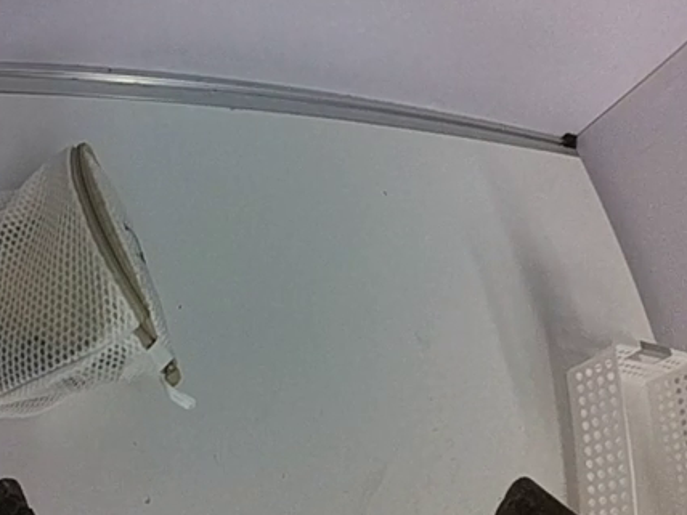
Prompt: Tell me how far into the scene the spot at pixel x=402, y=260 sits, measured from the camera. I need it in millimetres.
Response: 571

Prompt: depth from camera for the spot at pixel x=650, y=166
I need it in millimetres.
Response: 808

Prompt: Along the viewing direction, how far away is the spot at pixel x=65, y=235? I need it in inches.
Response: 10.7

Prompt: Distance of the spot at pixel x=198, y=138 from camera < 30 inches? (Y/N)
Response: Y

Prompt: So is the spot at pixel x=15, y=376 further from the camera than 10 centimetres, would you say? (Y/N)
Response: Y

